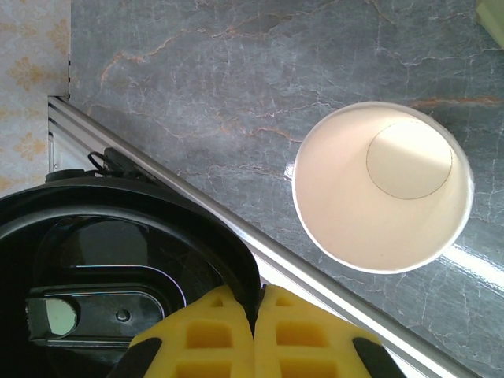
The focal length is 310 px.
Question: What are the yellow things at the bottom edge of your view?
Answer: the gripper's fingers

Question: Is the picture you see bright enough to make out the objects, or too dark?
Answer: bright enough

Question: How wide is the cup @ <382, 185> where the fingers would close on it? Tell me briefly.
Answer: roughly 8.5 cm

Question: Need the closer of the object @ <118, 268> and the cup @ <382, 185> to the camera. Answer in a sentence.
Answer: The object @ <118, 268> sits closer.

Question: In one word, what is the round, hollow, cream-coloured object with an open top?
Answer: cup

